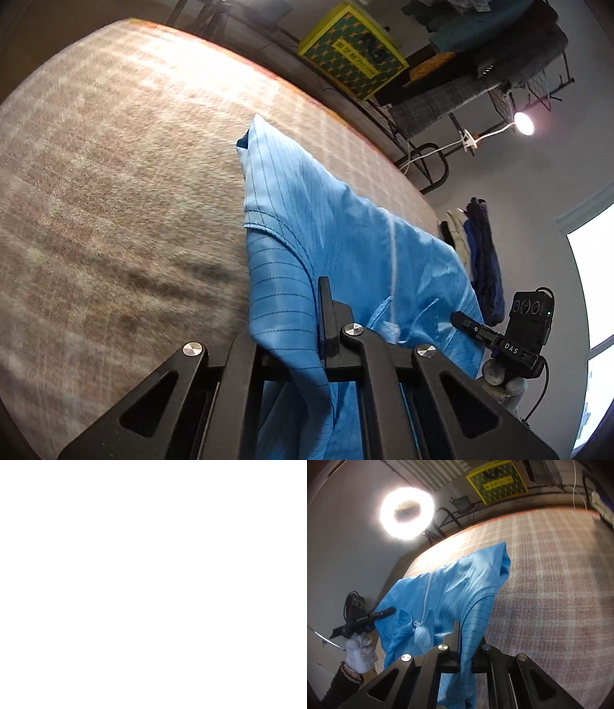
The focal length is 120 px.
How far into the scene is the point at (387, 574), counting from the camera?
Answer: 2.155 metres
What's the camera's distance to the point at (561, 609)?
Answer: 0.113 metres
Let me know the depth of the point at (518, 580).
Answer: 0.176 metres
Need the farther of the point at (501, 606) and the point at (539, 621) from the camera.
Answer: the point at (501, 606)
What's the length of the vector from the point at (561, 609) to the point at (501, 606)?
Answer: 0.095 metres
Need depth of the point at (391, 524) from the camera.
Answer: 0.461 metres
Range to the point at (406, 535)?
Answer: 0.526 metres
